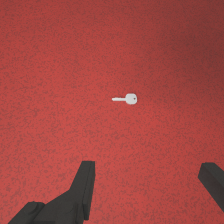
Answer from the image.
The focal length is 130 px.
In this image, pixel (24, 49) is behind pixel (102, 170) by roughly 45 mm.
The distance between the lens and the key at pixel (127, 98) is 240 mm.
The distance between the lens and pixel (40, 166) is 193 mm.
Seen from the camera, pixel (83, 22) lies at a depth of 285 mm.
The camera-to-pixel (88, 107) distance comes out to 230 mm.
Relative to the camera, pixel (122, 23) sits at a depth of 299 mm.
